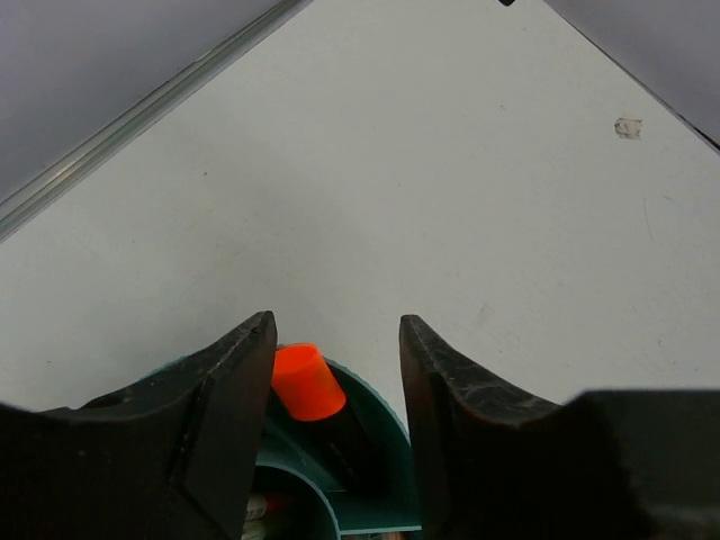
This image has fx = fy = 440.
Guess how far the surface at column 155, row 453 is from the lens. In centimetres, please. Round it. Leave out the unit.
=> 6
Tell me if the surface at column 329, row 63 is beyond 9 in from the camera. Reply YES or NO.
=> YES
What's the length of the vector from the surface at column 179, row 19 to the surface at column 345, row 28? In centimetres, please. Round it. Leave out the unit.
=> 13
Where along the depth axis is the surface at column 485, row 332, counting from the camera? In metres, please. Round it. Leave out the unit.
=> 0.31
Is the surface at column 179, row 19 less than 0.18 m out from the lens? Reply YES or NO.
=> NO
